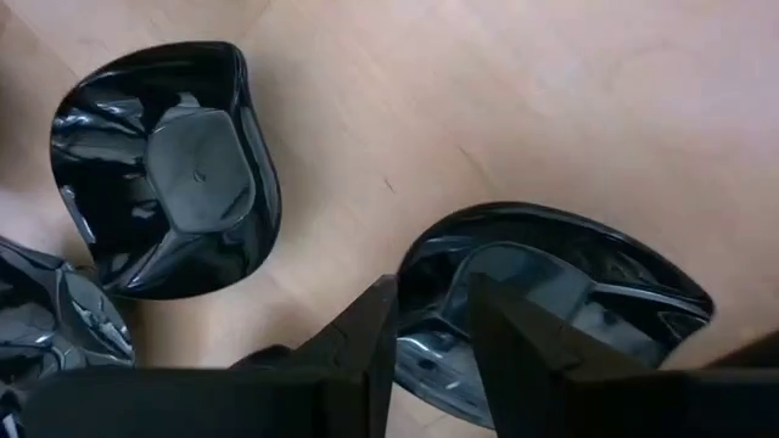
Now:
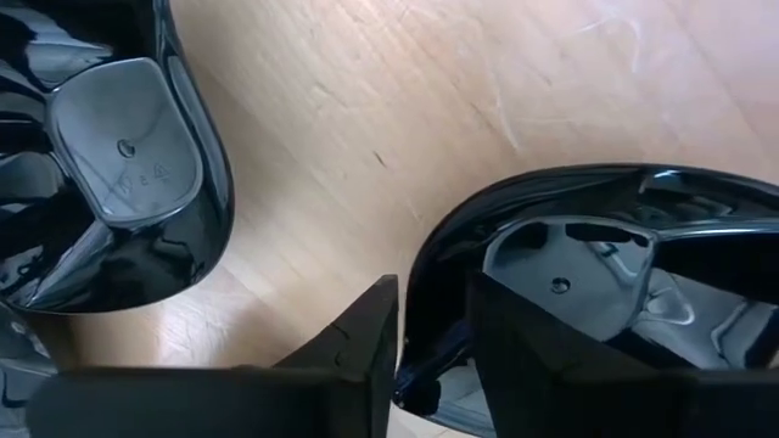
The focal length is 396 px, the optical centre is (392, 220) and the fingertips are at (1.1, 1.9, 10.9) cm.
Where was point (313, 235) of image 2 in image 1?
[336, 244]
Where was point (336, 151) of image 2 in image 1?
[357, 180]
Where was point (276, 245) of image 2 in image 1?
[308, 252]
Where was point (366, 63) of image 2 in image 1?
[382, 115]
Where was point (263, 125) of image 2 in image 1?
[306, 164]
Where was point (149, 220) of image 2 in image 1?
[212, 231]
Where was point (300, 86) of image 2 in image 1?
[333, 132]
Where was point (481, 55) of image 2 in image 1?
[465, 110]
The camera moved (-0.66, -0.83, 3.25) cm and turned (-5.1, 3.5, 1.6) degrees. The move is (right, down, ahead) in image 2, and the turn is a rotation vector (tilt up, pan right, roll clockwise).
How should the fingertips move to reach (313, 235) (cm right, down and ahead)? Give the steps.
In image 1: (336, 244)
Lens distortion: small
Without the rotation = (336, 244) rotated by (5.1, -3.5, -1.6) degrees = (311, 211)
Disparity in y = 211 - 235 = -24 px
Pixels from centre = 211 - 220 = -9 px
Depth = (focal length × move down - pixels from centre × move ahead) / disparity = (396 × (-0.83) - (-9) × 3.25) / (-24) = (-328.68 - (-29.25)) / (-24) = -299.43 / (-24) = 12.5 cm
Right of the camera = (x - centre x) × depth / focal length = (313 - 392) × 12.5 / 396 = -2.5 cm
Down from the camera = (y - centre y) × depth / focal length = (235 - 220) × 12.5 / 396 = 0.5 cm
Offset = (right, down, depth) - fingertips = (-2.5, 0.5, 12.5) - (1.1, 1.9, 10.9) = (-3.6, -1.4, 1.6) cm
Between the fingers? no
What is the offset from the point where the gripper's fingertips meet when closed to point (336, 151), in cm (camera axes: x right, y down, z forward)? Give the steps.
In image 1: (357, 180)
Lens distortion: small
Without the rotation = (357, 180) rotated by (5.1, -3.5, -1.6) degrees = (330, 145)
Disparity in x = 330 - 336 = -6 px, too small to triangulate
Estimated depth ≈ 10.9 cm
Right of the camera = (x - centre x) × depth / focal length = (336 - 392) × 10.9 / 396 = -1.5 cm
Down from the camera = (y - centre y) × depth / focal length = (151 - 220) × 10.9 / 396 = -1.9 cm
Offset = (right, down, depth) - fingertips = (-1.5, -1.9, 10.9) - (1.1, 1.9, 10.9) = (-2.6, -3.8, 0.0) cm
Between the fingers? no
